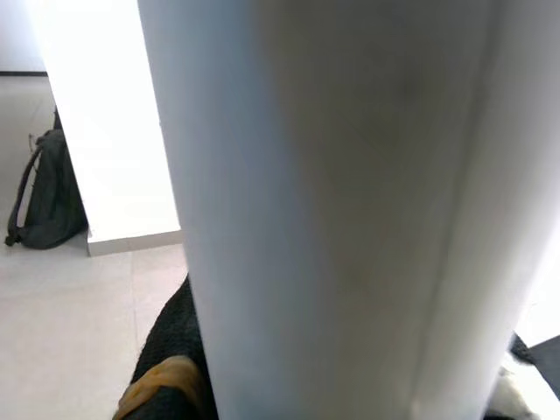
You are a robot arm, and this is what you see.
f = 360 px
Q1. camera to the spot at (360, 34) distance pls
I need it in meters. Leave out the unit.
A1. 0.040

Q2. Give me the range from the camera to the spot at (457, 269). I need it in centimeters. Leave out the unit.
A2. 5.3

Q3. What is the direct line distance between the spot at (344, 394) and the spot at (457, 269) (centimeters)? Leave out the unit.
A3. 2.9

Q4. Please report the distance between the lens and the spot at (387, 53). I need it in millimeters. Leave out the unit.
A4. 41

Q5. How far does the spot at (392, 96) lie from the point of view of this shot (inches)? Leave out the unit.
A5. 1.7

